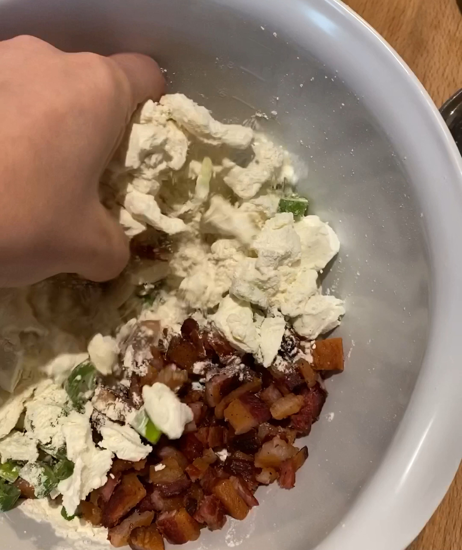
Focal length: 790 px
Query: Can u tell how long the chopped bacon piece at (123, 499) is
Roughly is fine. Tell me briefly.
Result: I'd guess 23 mm.
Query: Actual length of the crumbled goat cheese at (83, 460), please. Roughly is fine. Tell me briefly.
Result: It comes to about 44 mm.
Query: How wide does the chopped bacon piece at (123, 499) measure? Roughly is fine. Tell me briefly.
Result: Around 10 mm, I'd say.
